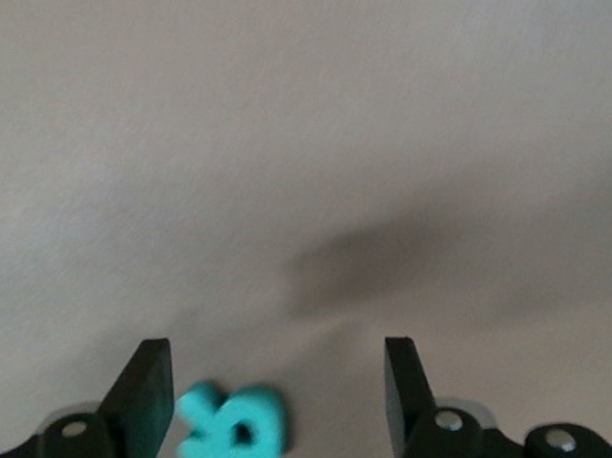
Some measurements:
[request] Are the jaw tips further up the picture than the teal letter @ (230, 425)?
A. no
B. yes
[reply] B.
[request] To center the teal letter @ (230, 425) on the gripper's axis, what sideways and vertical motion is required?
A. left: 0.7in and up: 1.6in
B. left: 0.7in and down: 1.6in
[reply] B.
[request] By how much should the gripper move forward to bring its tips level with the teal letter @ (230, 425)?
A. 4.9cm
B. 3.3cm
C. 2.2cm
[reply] B.
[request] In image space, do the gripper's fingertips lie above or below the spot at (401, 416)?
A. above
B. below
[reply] A.
